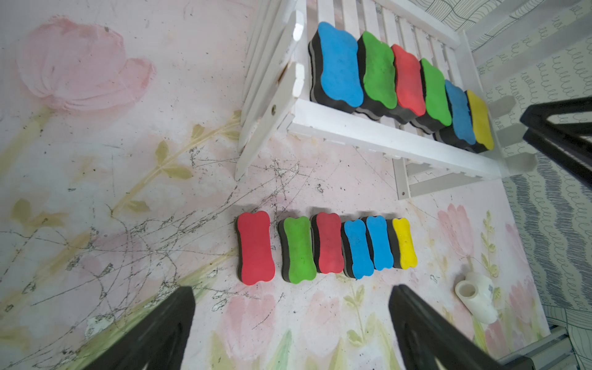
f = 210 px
distance from camera to the red-topped bone-shaped whiteboard eraser @ <256, 261> - 22.5 cm
the red-topped bone-shaped whiteboard eraser @ <256, 261> offset left or right - Left 3.9 cm
